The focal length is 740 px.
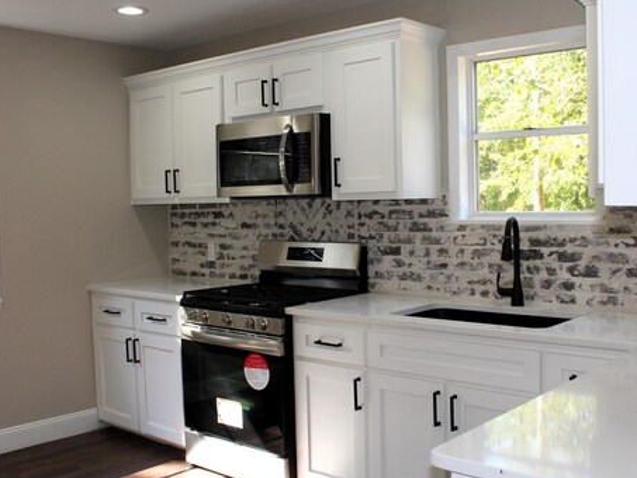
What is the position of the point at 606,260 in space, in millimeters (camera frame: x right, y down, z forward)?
(1208, 92, 3028)

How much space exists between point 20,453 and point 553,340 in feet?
10.4

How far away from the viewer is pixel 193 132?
4347mm

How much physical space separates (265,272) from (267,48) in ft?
4.14

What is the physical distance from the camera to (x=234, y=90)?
407 centimetres

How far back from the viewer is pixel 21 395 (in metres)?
4.41

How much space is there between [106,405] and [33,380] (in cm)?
45

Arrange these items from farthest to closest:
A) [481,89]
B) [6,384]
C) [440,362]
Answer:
[6,384] → [481,89] → [440,362]

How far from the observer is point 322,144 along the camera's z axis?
11.7ft

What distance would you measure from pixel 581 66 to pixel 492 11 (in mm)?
488

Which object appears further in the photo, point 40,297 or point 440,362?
point 40,297

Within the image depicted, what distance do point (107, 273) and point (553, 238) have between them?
288 cm

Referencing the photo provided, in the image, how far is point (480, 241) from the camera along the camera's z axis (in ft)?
11.2

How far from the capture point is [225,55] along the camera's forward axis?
419 cm

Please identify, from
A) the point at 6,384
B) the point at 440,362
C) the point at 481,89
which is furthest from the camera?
the point at 6,384

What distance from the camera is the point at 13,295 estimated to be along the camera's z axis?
14.3 feet

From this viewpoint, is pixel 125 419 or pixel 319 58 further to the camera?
pixel 125 419

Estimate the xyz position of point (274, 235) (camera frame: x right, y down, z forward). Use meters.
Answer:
(-0.25, -0.02, 4.37)

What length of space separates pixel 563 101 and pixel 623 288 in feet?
2.83

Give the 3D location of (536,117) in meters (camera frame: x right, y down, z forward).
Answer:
(0.99, -0.55, 3.30)

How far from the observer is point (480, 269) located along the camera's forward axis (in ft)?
11.2

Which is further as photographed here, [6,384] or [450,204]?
[6,384]

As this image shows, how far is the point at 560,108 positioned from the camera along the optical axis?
3213 millimetres
